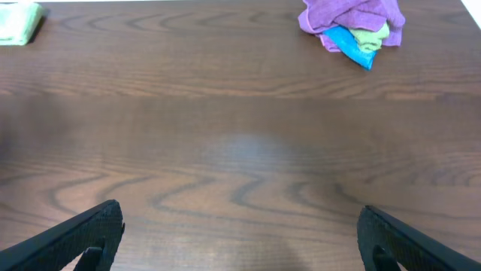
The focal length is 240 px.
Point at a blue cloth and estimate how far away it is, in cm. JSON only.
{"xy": [338, 33], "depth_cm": 54.4}
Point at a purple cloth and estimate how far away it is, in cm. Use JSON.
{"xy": [364, 14], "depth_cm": 50.1}
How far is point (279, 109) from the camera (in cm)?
49.2
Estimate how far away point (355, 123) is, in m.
0.469
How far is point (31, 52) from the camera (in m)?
0.610
